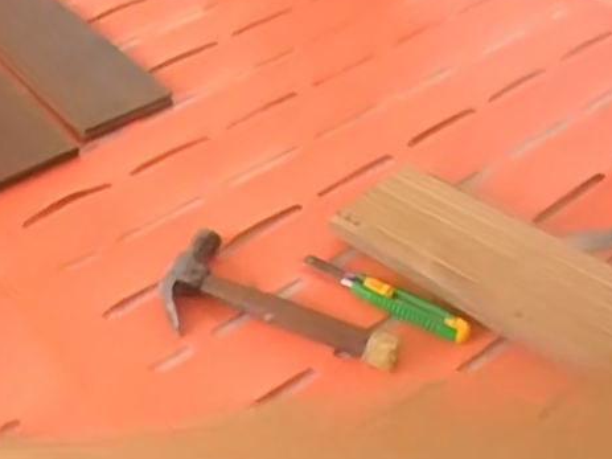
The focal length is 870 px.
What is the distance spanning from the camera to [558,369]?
0.89m

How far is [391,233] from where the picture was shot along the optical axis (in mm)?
1052

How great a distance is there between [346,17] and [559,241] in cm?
57.4

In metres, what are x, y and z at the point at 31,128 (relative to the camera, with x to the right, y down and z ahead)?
(-0.399, -0.146, 1.238)

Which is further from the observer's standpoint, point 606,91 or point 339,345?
point 606,91

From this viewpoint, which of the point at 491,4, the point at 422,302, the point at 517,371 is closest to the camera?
the point at 517,371

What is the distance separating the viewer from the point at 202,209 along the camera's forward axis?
1136 millimetres

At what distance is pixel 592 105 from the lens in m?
1.32

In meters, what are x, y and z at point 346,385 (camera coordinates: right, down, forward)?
(0.042, 0.165, 0.931)

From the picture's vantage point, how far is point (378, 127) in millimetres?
1228

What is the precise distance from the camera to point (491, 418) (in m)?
0.78

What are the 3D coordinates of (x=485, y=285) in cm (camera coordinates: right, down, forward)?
(19.4, 6.1, 98.3)

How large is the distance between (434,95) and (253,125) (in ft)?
0.87

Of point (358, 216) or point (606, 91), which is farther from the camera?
point (606, 91)

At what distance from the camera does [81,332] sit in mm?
955

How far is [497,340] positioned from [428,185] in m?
0.26

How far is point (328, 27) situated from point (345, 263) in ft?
1.72

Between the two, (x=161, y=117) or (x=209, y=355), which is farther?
(x=161, y=117)

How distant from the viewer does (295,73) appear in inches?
55.87

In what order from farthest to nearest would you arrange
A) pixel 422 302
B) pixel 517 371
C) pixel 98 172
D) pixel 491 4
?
1. pixel 491 4
2. pixel 98 172
3. pixel 422 302
4. pixel 517 371

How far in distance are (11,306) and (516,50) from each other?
0.87 metres

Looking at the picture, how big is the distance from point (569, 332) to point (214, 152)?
0.57 m

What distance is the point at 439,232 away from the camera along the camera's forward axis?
1.06 metres
